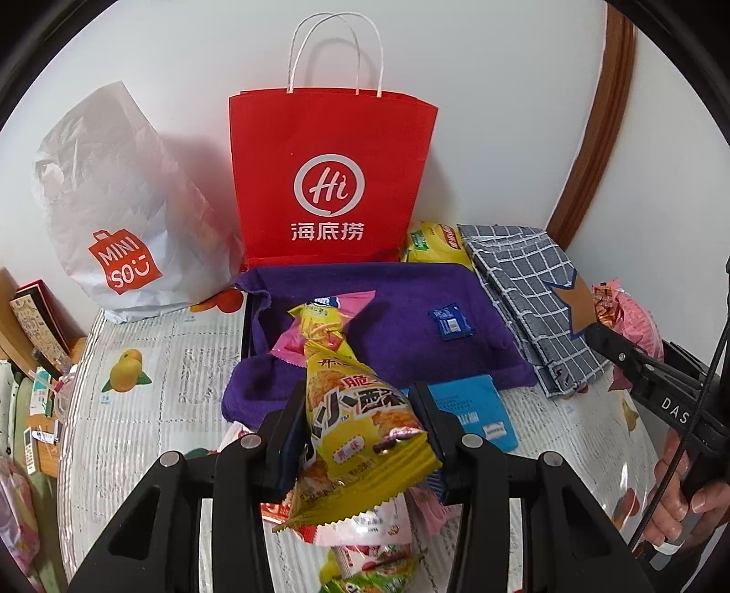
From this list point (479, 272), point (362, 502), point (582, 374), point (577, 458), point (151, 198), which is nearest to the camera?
point (362, 502)

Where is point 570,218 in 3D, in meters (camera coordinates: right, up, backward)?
(0.509, 0.239, -0.506)

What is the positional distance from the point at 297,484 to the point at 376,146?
0.315 m

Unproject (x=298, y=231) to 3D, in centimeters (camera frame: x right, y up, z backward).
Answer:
(-8.1, 11.0, -34.5)

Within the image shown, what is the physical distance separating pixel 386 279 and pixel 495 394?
229mm

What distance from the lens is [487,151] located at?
40.4 centimetres

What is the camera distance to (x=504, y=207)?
0.508 m

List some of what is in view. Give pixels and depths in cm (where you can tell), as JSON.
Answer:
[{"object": "yellow snack packet", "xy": [360, 424], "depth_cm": 7.8}, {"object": "small blue sachet", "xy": [450, 324], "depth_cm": 36.0}, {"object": "red paper bag", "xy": [328, 178], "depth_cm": 29.6}, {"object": "fruit-print tablecloth", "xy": [136, 365], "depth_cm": 27.1}, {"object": "pink-and-yellow packet", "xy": [319, 324], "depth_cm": 28.0}, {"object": "white plastic bag", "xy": [113, 205]}]

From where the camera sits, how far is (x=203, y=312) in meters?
0.343

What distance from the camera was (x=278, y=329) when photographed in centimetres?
33.2

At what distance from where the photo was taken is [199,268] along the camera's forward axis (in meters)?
0.315

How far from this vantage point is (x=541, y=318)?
1.222ft

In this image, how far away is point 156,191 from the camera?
21.4 cm

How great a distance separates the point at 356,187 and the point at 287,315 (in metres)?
0.182

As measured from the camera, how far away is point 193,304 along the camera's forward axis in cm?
34.8

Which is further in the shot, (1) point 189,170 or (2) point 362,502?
(1) point 189,170

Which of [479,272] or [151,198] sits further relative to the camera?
[479,272]

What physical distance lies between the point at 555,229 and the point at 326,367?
706 millimetres
